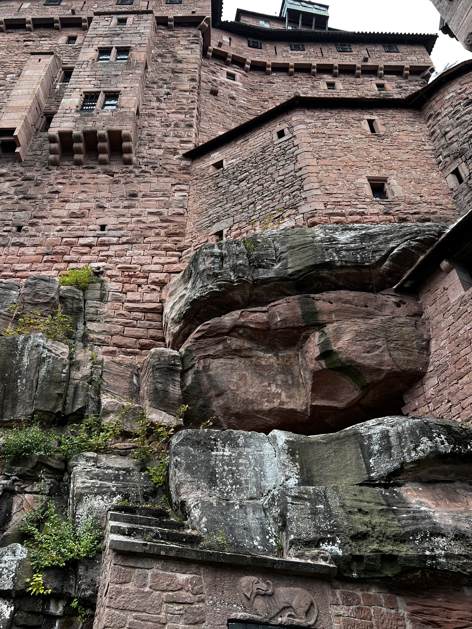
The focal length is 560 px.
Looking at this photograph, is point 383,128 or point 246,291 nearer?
point 246,291

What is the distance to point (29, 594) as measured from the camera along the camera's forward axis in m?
5.65

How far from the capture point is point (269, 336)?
8506 millimetres

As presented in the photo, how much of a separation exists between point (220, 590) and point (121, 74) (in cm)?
1430

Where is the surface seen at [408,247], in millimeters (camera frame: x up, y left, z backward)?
(1083, -2777, -8949)

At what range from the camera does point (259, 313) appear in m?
8.58

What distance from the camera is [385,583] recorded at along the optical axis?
201 inches

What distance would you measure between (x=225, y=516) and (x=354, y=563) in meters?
1.28

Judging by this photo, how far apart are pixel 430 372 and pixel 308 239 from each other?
2.95m

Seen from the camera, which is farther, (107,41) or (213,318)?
(107,41)

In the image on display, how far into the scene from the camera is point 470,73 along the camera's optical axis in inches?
510

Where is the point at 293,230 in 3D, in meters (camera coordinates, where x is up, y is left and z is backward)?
(1.47, -1.01, -9.71)

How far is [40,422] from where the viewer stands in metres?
7.56

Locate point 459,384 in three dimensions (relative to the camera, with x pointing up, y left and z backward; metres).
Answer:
(-0.91, -2.90, -7.27)

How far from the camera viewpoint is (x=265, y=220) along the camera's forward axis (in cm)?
1098

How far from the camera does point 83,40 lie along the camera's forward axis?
18038 millimetres

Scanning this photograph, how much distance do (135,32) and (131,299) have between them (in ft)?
33.9

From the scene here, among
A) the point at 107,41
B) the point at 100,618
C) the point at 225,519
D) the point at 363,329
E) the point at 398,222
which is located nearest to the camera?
the point at 100,618

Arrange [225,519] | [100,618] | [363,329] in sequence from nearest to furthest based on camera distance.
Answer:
[100,618] → [225,519] → [363,329]

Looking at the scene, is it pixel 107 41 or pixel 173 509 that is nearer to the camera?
pixel 173 509

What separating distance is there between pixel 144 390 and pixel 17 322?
2.58 meters

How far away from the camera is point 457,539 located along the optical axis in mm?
5146

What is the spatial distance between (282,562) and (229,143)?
35.6 ft
